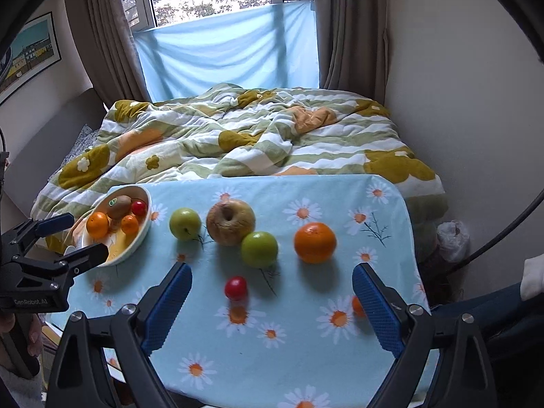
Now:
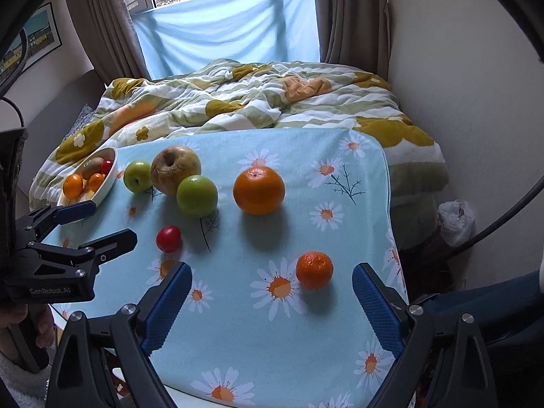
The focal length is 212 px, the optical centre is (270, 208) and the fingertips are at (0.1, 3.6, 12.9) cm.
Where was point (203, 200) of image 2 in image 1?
[268, 254]
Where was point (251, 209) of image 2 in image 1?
[310, 259]
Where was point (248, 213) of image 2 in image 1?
[305, 262]
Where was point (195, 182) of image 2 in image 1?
[259, 238]
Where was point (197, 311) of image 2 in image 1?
[274, 347]
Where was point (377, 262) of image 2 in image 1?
[406, 291]
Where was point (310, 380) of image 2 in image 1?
[368, 382]
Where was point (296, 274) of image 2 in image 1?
[350, 307]
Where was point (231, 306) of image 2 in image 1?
[302, 338]
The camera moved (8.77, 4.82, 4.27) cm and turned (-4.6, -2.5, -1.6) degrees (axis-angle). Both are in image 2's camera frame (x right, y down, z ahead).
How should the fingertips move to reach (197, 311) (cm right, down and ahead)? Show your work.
In image 1: (274, 347)
Lens distortion: too large to triangulate
Depth ≈ 19.6 cm
Right of the camera ≈ -7.7 cm
Down from the camera ≈ 10.9 cm
From the fingertips = (right, down, depth) - fingertips = (-7.7, 10.9, 19.6) - (0.1, 3.6, 12.9) = (-7.8, 7.3, 6.7) cm
Between the fingers? no
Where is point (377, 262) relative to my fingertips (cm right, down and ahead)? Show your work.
In image 1: (406, 291)
Lens distortion: too large to triangulate
Depth ≈ 18.7 cm
Right of the camera ≈ 10.7 cm
Down from the camera ≈ 5.4 cm
From the fingertips = (right, down, depth) - fingertips = (10.7, 5.4, 18.7) - (0.1, 3.6, 12.9) = (10.6, 1.8, 5.8) cm
Between the fingers? no
